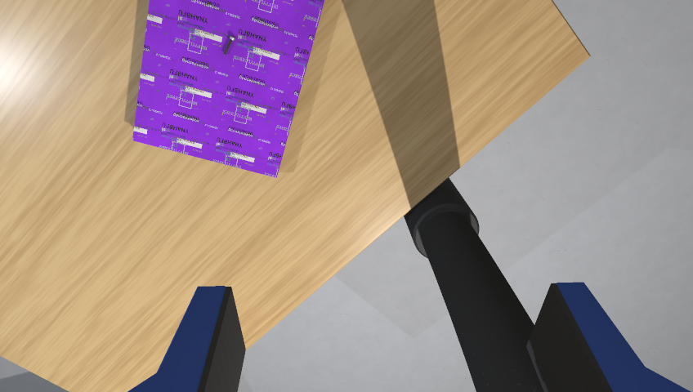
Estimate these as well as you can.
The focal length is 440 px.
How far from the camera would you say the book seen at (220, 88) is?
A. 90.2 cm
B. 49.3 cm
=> B.
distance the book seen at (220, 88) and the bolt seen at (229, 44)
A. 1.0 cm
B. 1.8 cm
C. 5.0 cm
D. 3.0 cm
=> C.
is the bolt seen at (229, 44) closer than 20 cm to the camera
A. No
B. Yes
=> A.
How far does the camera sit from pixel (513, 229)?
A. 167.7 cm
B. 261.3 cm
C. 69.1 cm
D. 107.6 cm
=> A.
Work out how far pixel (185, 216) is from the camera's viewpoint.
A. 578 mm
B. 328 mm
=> A.
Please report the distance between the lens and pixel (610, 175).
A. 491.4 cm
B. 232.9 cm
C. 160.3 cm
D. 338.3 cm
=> C.
